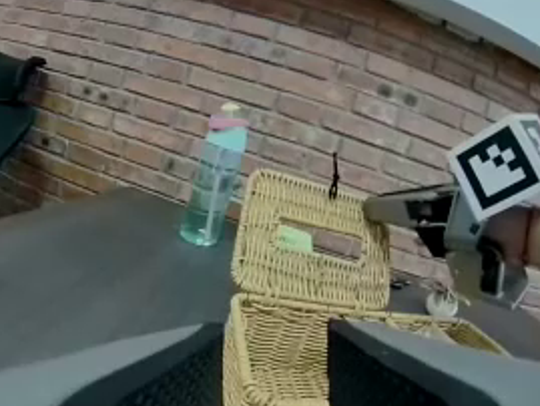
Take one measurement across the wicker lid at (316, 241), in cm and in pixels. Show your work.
Actual size: about 12.7 cm
Edge pixels: (306, 300), (327, 185)
Apparent size = sqrt((327 - 306)^2 + (300 - 185)^2) = 117 px
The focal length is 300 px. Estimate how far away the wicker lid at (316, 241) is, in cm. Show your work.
Depth = focal length * actual size / apparent size = 300 * 12.7 / 117 = 32.6 cm
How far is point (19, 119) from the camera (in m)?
0.610
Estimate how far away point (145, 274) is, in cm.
39.8
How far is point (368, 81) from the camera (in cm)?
75.6
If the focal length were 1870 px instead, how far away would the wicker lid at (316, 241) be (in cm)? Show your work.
Depth = focal length * actual size / apparent size = 1870 * 12.7 / 117 = 203.0 cm
